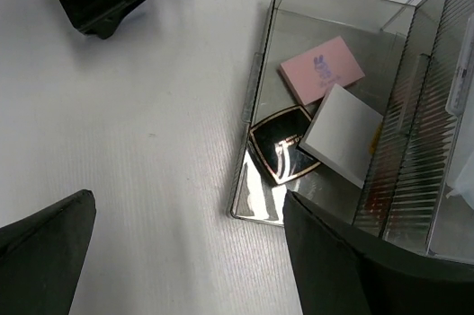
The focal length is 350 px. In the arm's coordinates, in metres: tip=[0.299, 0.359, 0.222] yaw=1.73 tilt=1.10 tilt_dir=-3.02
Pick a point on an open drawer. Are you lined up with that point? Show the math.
Open drawer: pixel (311, 20)
Where the gripper would land, going straight down: (183, 221)
Gap right in the image ≈ 0.139 m
Gap up in the image ≈ 0.224 m
Image right, in the arm's axes = (cos(yaw), sin(yaw)) = (cos(1.73), sin(1.73)) = (-0.159, 0.987)
Image up, in the arm's axes = (-sin(yaw), cos(yaw)) = (-0.987, -0.159)
Move = gap right × image right + gap up × image up = 0.139 × (-0.159, 0.987) + 0.224 × (-0.987, -0.159) = (-0.243, 0.102) m
New position = tip + move = (0.299, 0.359) + (-0.243, 0.102) = (0.056, 0.461) m
Length of the move = √((-0.243)² + 0.102²) = 0.264 m
Lined up (within 0.02 m)? 0.264 ≥ 0.02, so no
